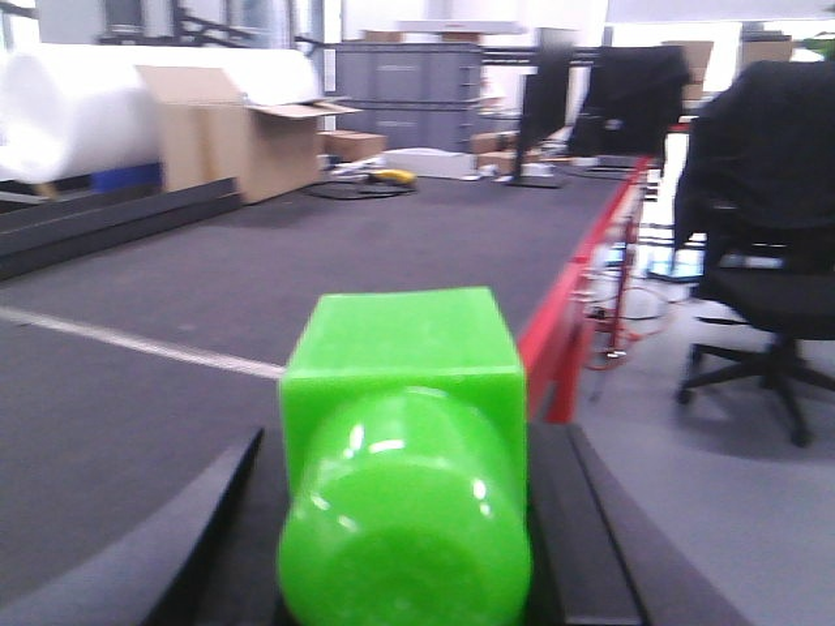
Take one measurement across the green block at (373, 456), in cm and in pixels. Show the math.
Actual span ≈ 3.5 cm
Endpoints: (286, 456), (526, 456)
Apparent span = 526 - 286 = 240 px
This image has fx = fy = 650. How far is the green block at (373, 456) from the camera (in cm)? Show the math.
Distance = focal length * actual span / apparent span = 650 * 3.5 / 240 = 9.5 cm
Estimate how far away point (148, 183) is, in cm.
195.0
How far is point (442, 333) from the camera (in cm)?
11.2
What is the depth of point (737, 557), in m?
1.548
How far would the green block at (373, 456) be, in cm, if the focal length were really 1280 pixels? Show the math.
Distance = focal length * actual span / apparent span = 1280 * 3.5 / 240 = 18.7 cm
